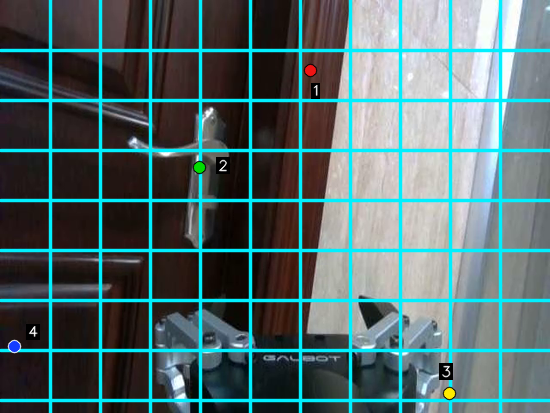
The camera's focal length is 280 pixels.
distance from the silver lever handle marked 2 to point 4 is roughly 25.9 cm
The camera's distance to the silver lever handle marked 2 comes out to 39.2 cm.
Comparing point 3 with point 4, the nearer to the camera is point 4.
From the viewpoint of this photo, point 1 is 35.0 cm away.
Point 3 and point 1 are 66.8 cm apart.
